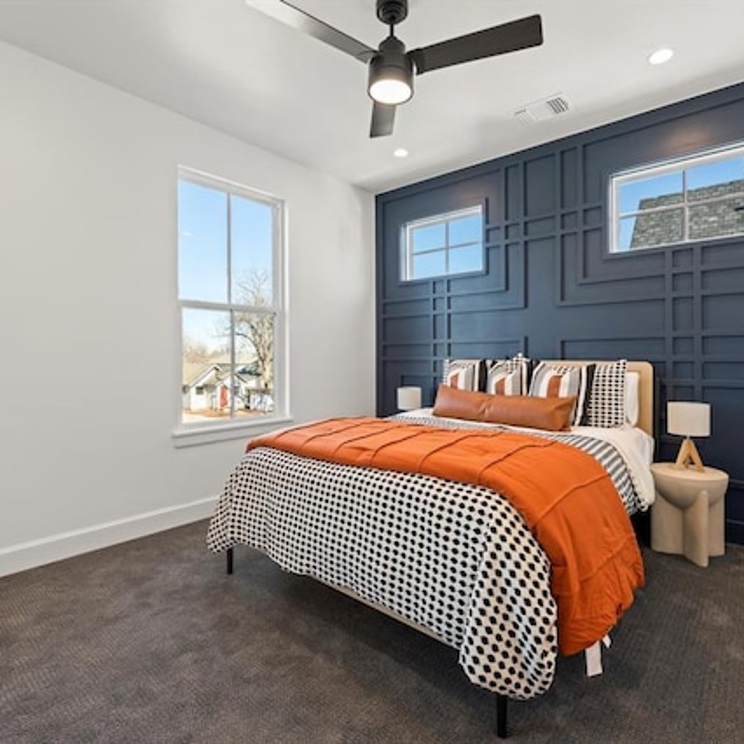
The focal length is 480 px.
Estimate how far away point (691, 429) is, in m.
2.789
